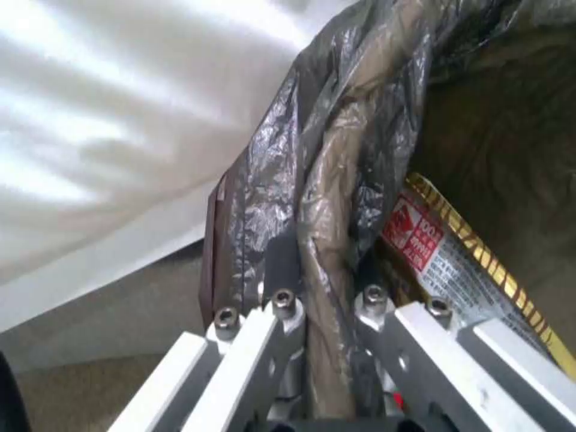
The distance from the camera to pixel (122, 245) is 9.8 inches.
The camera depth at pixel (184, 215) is 10.0 inches.
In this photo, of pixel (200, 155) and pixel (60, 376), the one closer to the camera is pixel (200, 155).
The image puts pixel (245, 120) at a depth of 8.0 inches.
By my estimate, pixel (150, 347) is 19.1 inches from the camera.
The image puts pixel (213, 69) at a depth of 6.8 inches.
